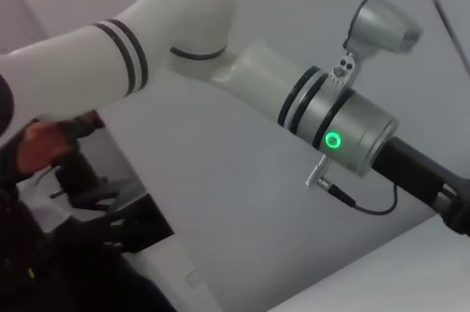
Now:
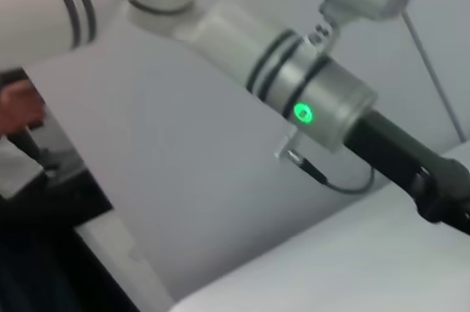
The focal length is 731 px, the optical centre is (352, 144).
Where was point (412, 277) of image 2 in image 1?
out of view
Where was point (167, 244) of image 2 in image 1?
[228, 270]
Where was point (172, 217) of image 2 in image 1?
[232, 243]
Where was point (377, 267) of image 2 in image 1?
[435, 293]
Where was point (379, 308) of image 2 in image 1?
out of view
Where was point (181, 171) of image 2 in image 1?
[241, 198]
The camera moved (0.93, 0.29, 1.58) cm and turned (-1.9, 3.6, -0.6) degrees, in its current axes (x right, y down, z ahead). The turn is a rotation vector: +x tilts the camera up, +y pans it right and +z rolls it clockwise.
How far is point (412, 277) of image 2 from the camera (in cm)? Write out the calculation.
In image 1: out of view, so can't triangulate
Depth by eye: about 64.6 cm
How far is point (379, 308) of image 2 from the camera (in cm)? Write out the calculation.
In image 1: out of view, so can't triangulate
Depth by eye: about 62.5 cm
